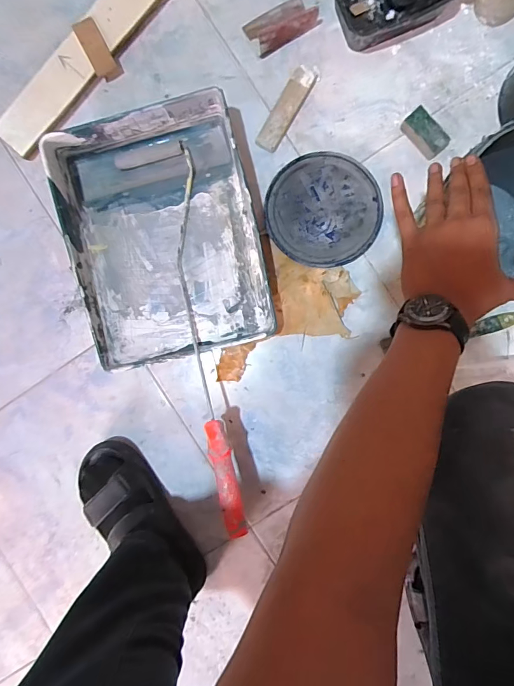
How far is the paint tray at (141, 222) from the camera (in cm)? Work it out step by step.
Opposite edges: (128, 111), (193, 353)
Physical span ≈ 38.5 cm
Apparent span = √((193 - 128)² + (353 - 111)²) = 251 px
Focal length ≈ 390 px
Distance from the camera = focal length × physical span / apparent span = 390 × 38.5 / 251 = 59.8 cm
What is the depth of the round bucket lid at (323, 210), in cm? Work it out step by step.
Opposite edges: (263, 209), (383, 209)
Physical span ≈ 18.7 cm
Apparent span = 383 - 263 = 120 px
Distance from the camera = focal length × physical span / apparent span = 390 × 18.7 / 120 = 60.8 cm
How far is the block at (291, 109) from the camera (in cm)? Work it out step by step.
Opposite edges: (309, 68), (262, 149)
Physical span ≈ 14.7 cm
Apparent span = √((309 - 262)² + (149 - 68)²) = 94 px
Distance from the camera = focal length × physical span / apparent span = 390 × 14.7 / 94 = 61.0 cm
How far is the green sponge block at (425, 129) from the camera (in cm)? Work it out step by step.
Opposite edges: (408, 114), (442, 152)
Physical span ≈ 7.6 cm
Apparent span = √((442 - 408)² + (152 - 114)²) = 51 px
Distance from the camera = focal length × physical span / apparent span = 390 × 7.6 / 51 = 58.1 cm
